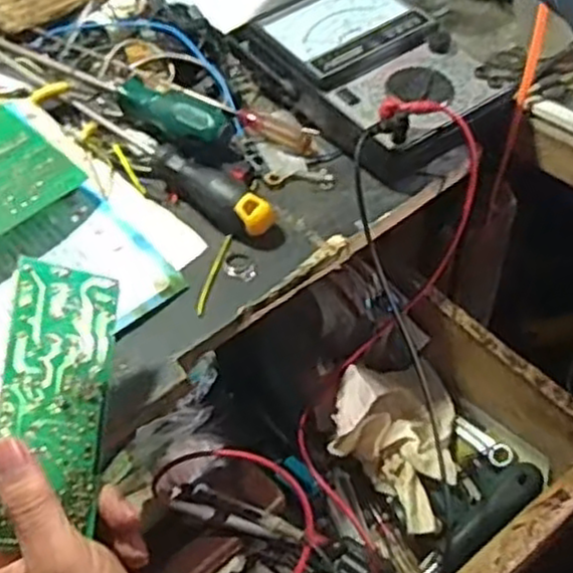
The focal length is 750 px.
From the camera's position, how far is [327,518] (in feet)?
1.83

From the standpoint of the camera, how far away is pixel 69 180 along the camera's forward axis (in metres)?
0.49

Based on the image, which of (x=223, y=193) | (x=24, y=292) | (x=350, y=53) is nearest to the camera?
(x=24, y=292)

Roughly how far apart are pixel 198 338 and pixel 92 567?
152mm

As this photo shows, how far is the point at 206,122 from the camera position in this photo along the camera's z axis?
510mm

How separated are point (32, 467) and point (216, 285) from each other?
0.17 meters

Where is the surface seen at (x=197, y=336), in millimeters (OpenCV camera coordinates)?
(-53, 30, 443)

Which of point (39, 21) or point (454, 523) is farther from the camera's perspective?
point (39, 21)

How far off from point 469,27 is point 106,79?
11.71 inches

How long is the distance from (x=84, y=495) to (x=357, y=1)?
15.93 inches

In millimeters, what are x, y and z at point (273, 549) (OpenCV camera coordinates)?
(-9, 187, 525)

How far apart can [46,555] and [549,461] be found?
36.8 centimetres

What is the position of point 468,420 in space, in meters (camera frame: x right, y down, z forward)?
(0.141, 0.104, 0.583)

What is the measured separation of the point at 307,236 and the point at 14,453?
0.23m

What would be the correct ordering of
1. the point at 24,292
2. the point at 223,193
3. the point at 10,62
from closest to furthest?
1. the point at 24,292
2. the point at 223,193
3. the point at 10,62

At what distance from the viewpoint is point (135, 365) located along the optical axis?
432mm

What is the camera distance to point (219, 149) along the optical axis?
1.694 ft

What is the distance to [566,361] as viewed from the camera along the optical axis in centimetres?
83.0

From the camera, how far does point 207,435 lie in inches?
22.57

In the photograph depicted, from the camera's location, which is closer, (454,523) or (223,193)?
(223,193)

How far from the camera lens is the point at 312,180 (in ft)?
1.71

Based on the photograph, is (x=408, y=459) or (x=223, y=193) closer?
(x=223, y=193)

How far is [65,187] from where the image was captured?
19.11 inches
